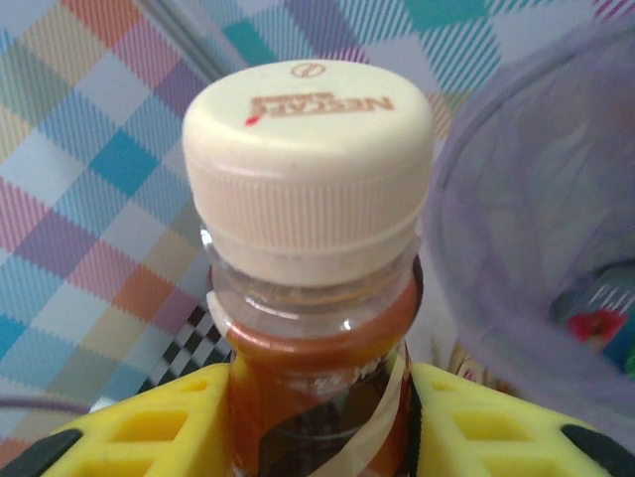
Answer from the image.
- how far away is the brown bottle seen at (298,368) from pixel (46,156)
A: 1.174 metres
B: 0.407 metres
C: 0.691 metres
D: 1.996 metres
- C
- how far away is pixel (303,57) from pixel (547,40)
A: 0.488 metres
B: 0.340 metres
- B
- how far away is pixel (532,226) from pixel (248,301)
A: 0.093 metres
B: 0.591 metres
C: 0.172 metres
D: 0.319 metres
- D
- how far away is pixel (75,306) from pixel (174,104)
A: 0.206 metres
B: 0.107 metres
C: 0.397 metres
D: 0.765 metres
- C
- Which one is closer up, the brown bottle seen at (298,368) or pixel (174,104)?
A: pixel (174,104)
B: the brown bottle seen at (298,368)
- B
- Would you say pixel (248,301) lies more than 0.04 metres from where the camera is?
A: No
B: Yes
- B
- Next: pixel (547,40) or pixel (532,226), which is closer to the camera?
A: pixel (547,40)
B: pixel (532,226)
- B
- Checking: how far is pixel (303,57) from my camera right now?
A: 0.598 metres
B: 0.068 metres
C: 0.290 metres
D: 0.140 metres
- A
